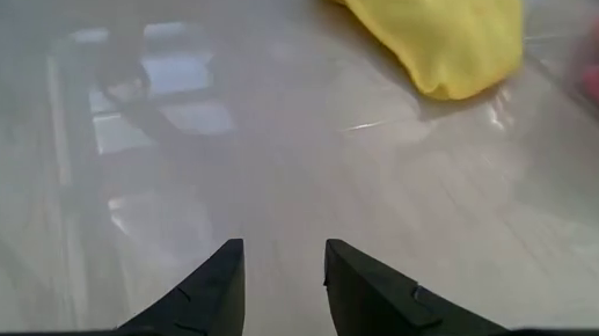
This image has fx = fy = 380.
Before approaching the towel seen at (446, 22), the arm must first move 10.3cm right and 7.1cm up.
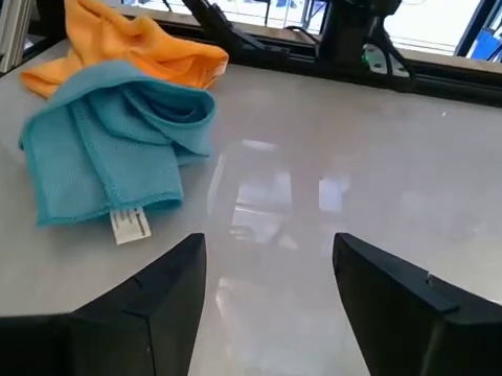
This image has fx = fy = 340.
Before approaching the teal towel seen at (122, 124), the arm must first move 8.9cm left and 1.7cm up.
